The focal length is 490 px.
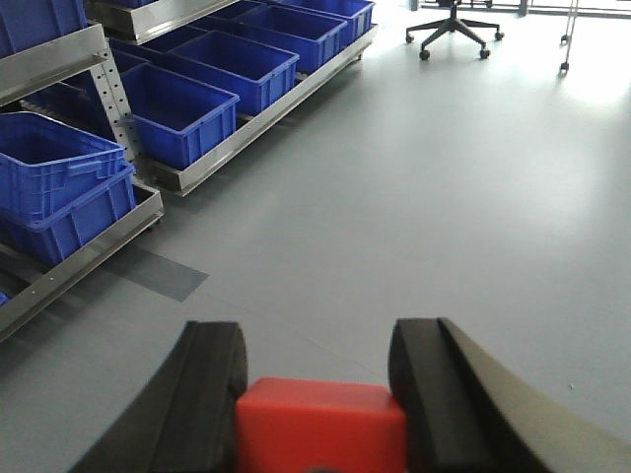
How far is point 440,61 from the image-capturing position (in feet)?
9.703

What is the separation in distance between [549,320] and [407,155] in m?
0.987

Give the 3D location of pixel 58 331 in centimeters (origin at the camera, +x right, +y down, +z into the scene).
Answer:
(-76.7, 33.2, 147.0)

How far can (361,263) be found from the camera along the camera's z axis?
1590 mm

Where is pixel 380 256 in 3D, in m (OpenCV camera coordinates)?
(0.212, 0.119, 1.608)

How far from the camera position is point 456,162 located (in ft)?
6.699

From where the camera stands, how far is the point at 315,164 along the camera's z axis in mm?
2127

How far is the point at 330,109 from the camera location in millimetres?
2564

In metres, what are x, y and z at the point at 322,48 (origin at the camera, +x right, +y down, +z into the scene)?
(0.035, -0.833, 2.369)

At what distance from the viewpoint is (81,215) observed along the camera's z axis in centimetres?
138.1

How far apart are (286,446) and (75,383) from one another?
56.13 inches

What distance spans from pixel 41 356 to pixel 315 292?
803 millimetres

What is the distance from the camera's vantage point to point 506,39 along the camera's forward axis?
10.306 feet

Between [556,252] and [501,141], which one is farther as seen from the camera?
[501,141]

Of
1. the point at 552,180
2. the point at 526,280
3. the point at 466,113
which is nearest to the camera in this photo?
the point at 526,280

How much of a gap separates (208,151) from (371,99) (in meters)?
1.129

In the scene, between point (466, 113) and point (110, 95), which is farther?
point (466, 113)

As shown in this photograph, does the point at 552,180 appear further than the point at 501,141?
No

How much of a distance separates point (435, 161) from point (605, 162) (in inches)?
25.52

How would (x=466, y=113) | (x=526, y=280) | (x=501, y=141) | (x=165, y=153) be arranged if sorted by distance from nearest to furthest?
(x=526, y=280) < (x=165, y=153) < (x=501, y=141) < (x=466, y=113)

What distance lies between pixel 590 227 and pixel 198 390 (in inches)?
71.14

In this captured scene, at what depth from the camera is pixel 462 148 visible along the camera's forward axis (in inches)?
83.66

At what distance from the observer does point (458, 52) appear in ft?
9.996
